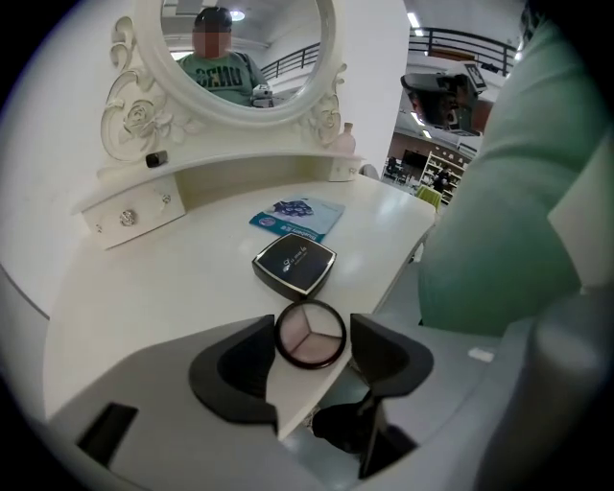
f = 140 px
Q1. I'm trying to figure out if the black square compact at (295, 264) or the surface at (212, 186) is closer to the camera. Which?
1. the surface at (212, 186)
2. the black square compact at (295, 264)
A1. 2.

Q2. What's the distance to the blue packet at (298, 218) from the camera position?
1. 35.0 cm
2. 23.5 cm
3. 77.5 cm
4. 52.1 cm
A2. 2.

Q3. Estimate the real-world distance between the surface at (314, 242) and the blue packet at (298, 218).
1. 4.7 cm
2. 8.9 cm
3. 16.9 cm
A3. 2.

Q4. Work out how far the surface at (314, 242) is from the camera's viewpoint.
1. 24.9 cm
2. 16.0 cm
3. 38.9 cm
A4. 2.

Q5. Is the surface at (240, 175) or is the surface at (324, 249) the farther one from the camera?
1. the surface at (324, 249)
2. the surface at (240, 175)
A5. 2.

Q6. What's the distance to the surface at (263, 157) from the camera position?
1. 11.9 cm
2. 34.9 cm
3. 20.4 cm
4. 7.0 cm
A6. 2.

